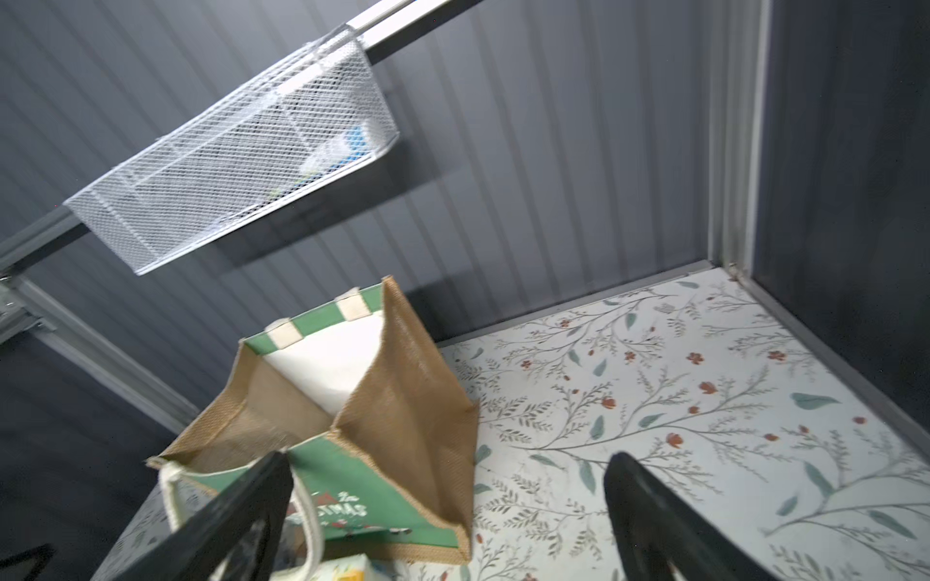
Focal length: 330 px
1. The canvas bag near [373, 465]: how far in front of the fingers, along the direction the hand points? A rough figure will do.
around 11 centimeters
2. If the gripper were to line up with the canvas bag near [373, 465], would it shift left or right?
left
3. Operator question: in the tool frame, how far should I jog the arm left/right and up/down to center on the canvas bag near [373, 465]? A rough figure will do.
left by 6 centimeters, down by 15 centimeters
